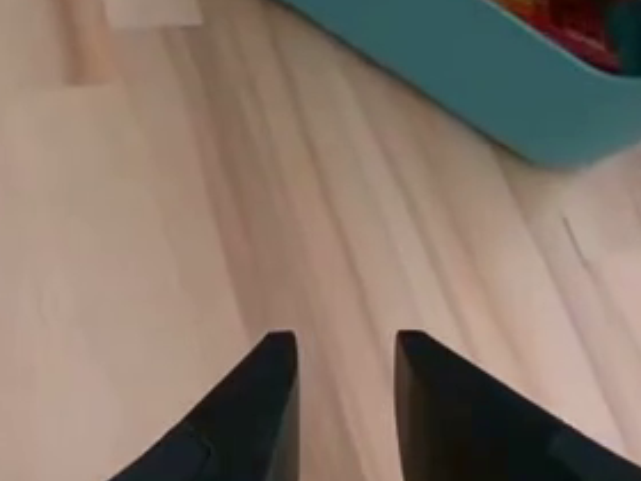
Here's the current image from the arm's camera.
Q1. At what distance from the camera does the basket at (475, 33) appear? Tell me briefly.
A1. 291 mm, roughly.

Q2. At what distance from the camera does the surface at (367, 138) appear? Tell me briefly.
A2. 327 mm, roughly.

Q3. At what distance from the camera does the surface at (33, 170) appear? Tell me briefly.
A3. 267 mm, roughly.

